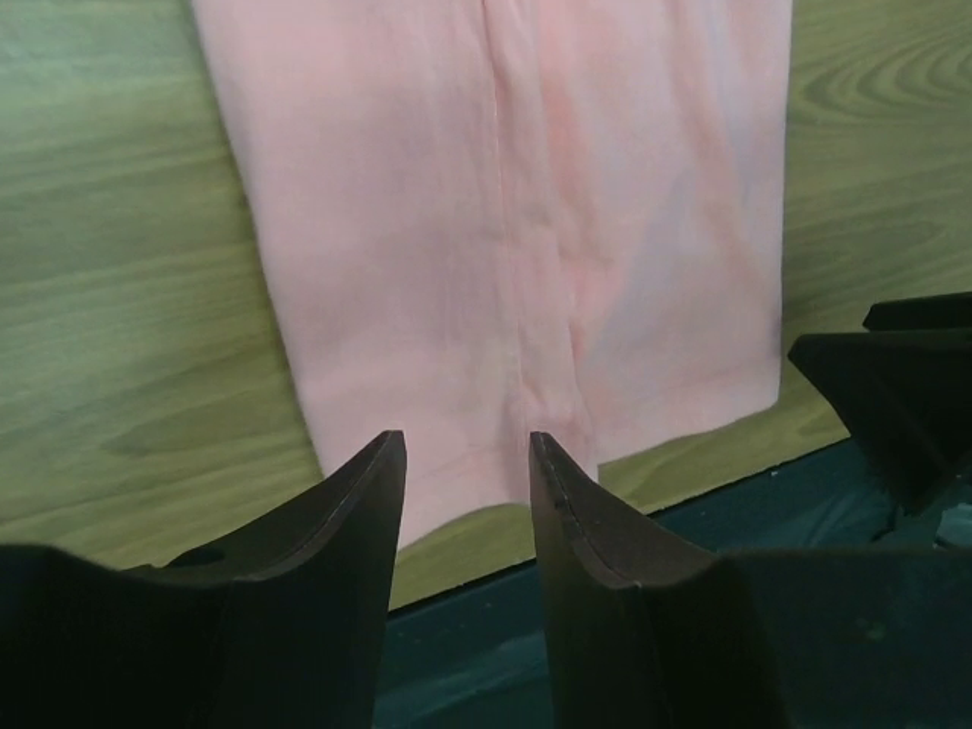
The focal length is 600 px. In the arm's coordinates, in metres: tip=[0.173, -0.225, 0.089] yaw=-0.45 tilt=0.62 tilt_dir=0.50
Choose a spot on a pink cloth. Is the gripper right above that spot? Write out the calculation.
Pink cloth: at (518, 198)
Where the gripper would land: (390, 350)
Error right in the image ≈ 0.050 m
Error up in the image ≈ 0.051 m
Image right, in the arm's axes = (cos(yaw), sin(yaw)) = (cos(-0.45), sin(-0.45)) = (0.900, -0.435)
Image up, in the arm's axes = (-sin(yaw), cos(yaw)) = (0.435, 0.900)
Move = error right * image right + error up * image up = 0.050 * (0.900, -0.435) + 0.051 * (0.435, 0.900) = (0.067, 0.024) m
New position = tip + move = (0.173, -0.225) + (0.067, 0.024) = (0.240, -0.201) m
Length of the move = sqrt(0.067^2 + 0.024^2) = 0.071 m
Lined up (within 0.02 m)? 0.071 >= 0.02, so no
